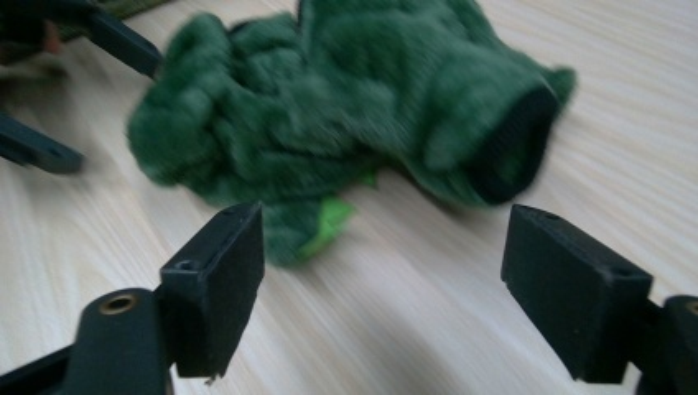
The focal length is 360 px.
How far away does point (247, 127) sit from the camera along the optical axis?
0.165 meters

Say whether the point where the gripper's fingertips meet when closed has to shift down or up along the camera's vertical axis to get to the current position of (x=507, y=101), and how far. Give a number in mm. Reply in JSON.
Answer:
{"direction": "up", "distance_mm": 41}

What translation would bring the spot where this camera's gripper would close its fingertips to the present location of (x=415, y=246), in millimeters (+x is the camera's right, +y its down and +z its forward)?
(23, 16, 55)

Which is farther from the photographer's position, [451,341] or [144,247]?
[144,247]

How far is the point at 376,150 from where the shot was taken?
0.590 ft

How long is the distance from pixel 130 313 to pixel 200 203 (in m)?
0.146

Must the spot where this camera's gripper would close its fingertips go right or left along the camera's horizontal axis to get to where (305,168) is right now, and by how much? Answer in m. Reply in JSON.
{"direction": "left", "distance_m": 0.029}

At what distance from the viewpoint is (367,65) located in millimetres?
154

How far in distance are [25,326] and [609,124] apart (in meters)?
0.309

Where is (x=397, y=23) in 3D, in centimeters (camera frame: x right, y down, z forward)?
(2.0, -7.2, 14.8)

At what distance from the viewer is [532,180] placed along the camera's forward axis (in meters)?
0.149

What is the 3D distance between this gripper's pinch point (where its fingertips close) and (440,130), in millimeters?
52

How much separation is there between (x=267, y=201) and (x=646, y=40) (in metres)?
0.269

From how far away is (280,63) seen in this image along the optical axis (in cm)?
20.2

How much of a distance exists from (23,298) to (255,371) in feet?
0.384

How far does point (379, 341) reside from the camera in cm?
14.6

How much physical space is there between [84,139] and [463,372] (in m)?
0.244

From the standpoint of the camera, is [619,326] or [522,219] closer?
[619,326]

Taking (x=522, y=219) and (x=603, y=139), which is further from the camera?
(x=603, y=139)

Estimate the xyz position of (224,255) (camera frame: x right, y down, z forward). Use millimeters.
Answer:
(-22, 10, 64)

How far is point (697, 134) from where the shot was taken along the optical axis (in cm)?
19.3

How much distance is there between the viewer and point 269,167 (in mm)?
167

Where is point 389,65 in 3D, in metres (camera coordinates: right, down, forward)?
(0.017, -0.055, 0.150)

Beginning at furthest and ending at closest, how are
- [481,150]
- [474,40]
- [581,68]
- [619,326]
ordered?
1. [581,68]
2. [474,40]
3. [481,150]
4. [619,326]

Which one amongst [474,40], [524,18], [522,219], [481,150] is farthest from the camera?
[524,18]

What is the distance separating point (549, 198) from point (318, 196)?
0.114m

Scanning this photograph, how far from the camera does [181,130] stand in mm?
159
